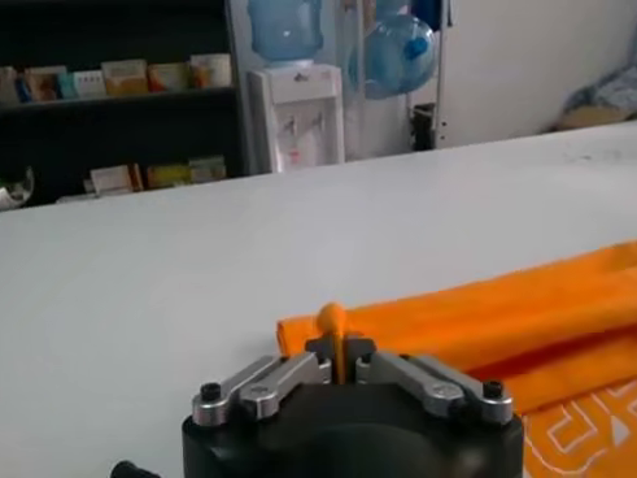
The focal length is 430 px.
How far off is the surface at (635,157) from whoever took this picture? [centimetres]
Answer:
Estimated at 62.4 centimetres.
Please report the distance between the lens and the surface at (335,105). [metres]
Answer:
It's roughly 1.598 metres from the lens.
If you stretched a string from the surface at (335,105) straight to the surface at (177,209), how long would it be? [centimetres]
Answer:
116.7 centimetres
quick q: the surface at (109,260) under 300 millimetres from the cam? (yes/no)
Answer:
no
